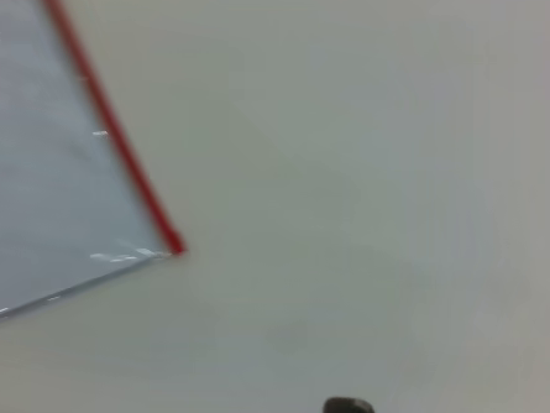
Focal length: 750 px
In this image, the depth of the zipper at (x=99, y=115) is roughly 603mm.
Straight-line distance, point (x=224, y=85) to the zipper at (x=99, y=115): 110mm.
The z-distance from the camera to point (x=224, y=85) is 642mm.
